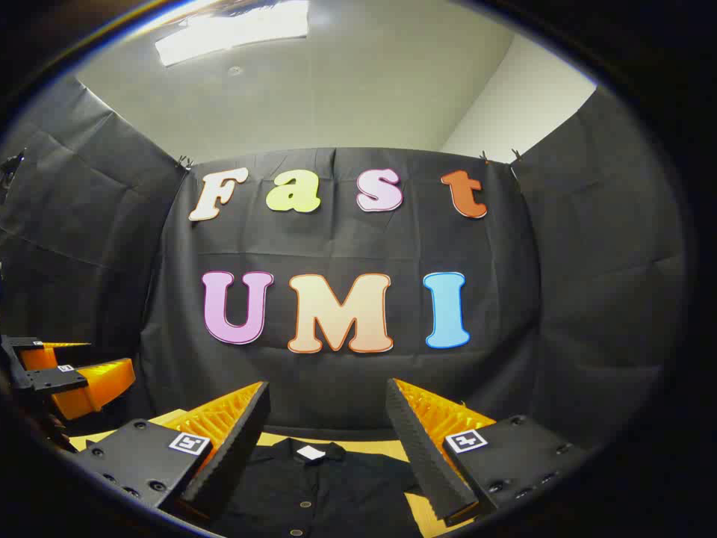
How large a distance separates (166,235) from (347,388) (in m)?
1.07

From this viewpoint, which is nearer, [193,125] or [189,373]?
[189,373]

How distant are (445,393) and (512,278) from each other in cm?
56.6

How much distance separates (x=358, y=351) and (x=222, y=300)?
0.54m

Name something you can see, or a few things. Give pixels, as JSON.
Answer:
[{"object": "shirt", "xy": [314, 485]}]

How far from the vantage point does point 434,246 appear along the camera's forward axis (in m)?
0.92

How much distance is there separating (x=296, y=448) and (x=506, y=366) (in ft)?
2.72

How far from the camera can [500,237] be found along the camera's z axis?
0.93 metres

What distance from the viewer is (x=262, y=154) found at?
1.05 m

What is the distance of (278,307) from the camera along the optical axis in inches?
31.91

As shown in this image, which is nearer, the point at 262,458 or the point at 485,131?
the point at 262,458

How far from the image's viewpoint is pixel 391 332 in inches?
31.14

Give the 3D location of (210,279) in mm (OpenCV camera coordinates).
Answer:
(-564, 32, 823)

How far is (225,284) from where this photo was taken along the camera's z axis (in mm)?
821

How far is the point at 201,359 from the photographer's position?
0.73m

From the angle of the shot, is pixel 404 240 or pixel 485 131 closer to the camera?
pixel 404 240

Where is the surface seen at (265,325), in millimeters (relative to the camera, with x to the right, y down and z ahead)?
(-318, 218, 786)

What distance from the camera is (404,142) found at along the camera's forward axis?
1.87 metres
